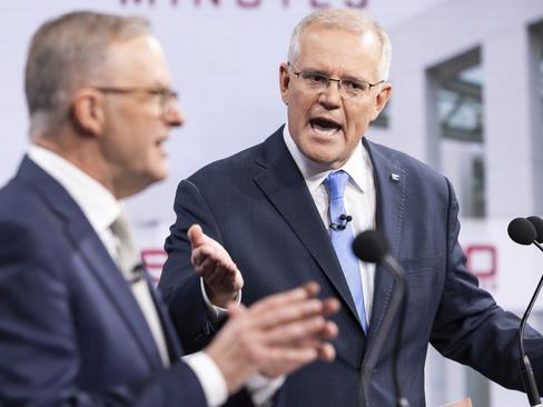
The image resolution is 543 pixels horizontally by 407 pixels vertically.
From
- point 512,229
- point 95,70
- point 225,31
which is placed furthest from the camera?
point 225,31

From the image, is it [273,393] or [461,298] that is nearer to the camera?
[273,393]

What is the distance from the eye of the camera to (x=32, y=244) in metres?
2.74

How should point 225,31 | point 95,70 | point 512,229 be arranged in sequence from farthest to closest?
1. point 225,31
2. point 512,229
3. point 95,70

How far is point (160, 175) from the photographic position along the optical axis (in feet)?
10.0

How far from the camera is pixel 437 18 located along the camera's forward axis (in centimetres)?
895

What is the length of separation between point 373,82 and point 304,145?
0.78 ft

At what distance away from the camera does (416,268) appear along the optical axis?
4.77 metres

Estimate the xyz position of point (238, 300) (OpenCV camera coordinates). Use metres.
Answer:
(-0.06, 0.18, 4.09)

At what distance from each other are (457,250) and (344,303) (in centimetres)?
57

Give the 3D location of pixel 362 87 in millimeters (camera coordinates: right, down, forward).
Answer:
(202, -258, 4796)

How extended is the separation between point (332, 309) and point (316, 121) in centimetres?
205

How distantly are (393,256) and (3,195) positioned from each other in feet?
6.32

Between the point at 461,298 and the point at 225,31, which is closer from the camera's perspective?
the point at 461,298

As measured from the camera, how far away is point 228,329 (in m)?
2.80

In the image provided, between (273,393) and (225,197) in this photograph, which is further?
(225,197)

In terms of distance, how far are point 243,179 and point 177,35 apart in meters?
3.62

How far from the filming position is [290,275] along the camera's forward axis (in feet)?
15.1

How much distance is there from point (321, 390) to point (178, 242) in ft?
1.42

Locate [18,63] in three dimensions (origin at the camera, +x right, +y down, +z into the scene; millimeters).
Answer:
(-949, -524, 8098)

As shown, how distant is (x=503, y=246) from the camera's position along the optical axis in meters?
8.91

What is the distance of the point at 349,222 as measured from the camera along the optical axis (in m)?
4.80

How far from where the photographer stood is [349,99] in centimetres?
475
